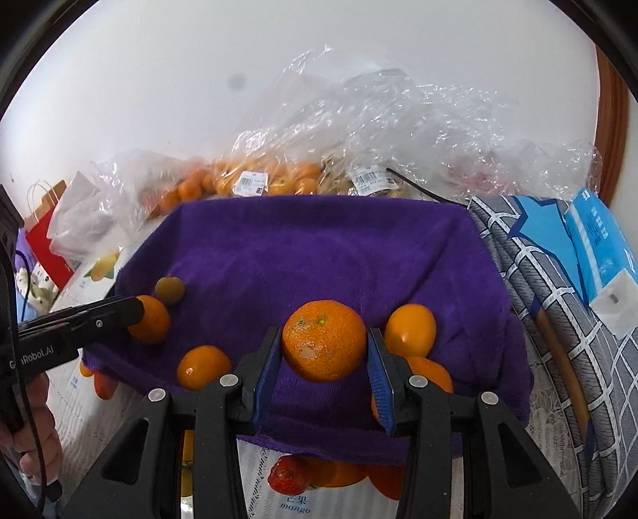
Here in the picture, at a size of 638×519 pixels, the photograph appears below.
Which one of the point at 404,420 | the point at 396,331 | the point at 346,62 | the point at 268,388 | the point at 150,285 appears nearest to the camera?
the point at 404,420

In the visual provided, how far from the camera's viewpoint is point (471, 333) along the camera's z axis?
0.463ft

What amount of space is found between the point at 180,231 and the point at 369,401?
0.856ft

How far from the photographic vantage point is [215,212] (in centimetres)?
25.5

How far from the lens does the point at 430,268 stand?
0.188 metres

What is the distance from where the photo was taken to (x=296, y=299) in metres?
0.186

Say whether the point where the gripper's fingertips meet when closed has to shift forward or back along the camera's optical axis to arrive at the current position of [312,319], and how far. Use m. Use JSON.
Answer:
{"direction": "back", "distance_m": 0.020}

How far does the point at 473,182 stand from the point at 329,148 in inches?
7.62

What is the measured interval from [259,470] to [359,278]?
15.5 centimetres

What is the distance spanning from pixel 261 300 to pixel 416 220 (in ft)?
0.506

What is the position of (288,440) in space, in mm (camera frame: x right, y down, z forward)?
(-16, 77, 93)

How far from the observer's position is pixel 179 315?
18.1 centimetres

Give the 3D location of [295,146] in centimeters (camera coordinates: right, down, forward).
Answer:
(-3.8, -17.3, 30.8)

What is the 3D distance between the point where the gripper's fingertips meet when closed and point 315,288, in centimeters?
6.7

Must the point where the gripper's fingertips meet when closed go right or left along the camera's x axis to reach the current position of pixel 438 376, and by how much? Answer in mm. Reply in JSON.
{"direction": "right", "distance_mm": 55}

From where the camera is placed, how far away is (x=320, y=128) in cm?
30.2

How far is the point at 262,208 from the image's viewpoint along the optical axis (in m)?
0.248

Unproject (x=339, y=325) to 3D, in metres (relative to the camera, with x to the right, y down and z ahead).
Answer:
(0.007, 0.024, 0.107)

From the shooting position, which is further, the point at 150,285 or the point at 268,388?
the point at 150,285

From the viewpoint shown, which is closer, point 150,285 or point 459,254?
point 459,254

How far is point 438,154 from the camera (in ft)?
0.895

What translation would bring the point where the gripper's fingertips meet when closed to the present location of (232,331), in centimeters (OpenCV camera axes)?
(-6.8, 0.8, 4.0)

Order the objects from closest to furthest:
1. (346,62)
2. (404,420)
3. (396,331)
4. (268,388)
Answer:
(404,420) → (268,388) → (396,331) → (346,62)

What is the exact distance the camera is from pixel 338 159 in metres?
0.289

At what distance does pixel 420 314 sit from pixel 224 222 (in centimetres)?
22.0

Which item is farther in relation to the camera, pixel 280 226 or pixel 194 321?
pixel 280 226

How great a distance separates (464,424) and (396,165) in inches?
10.70
